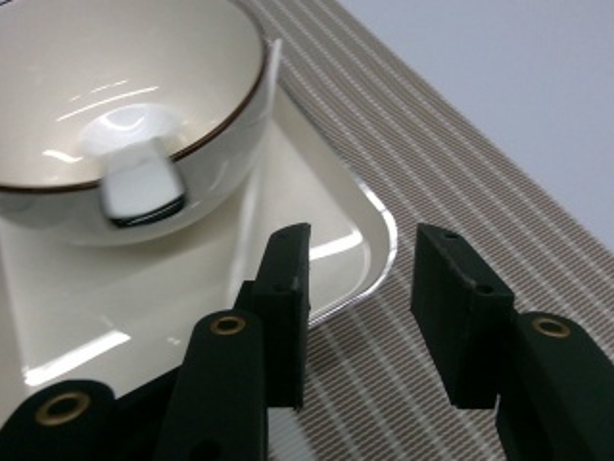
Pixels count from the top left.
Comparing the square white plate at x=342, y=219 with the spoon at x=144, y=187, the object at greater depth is the square white plate.
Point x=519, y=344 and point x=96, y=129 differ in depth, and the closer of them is point x=519, y=344.
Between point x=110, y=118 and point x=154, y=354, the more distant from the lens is point x=110, y=118.
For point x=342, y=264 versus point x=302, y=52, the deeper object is point x=302, y=52.
